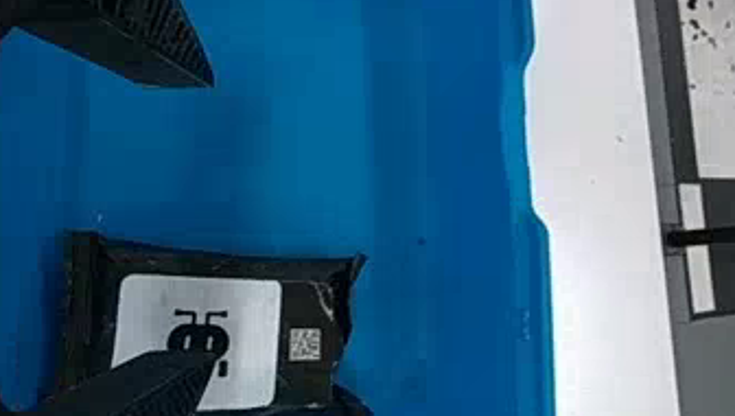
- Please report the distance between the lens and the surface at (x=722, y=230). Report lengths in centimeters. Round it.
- ~129 centimeters
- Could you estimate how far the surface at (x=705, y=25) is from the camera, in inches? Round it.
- ~65 inches
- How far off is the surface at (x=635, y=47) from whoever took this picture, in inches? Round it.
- ~15 inches
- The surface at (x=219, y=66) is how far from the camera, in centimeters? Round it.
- ~25 centimeters
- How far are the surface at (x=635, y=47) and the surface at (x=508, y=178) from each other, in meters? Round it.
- ~0.23 meters
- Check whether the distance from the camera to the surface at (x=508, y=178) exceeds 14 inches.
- no
